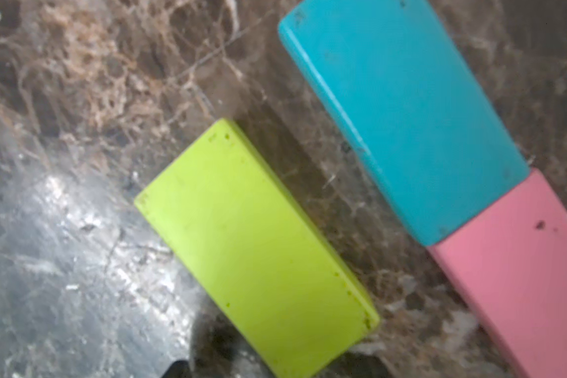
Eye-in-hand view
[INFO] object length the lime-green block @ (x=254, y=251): 0.061 metres
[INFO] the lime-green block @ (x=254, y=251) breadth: 0.031 metres
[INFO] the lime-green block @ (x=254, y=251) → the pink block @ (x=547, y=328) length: 0.075 metres
